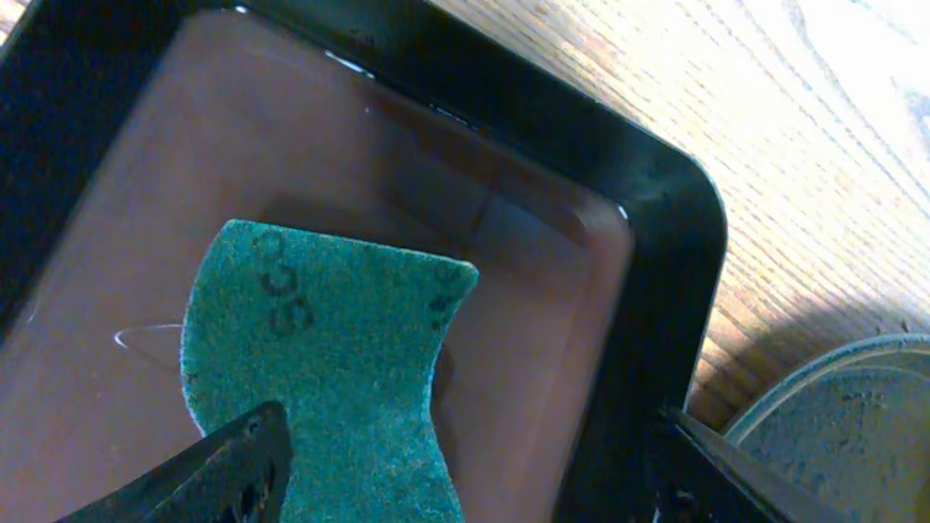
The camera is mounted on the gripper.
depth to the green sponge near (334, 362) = 122 millimeters
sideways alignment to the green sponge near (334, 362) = 34 millimeters left
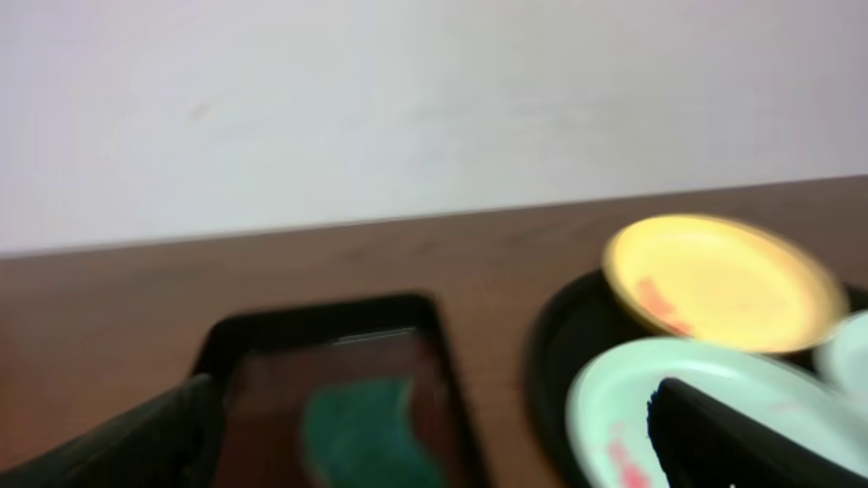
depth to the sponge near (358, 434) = 270 millimeters
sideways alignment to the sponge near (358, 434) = 48 millimeters left
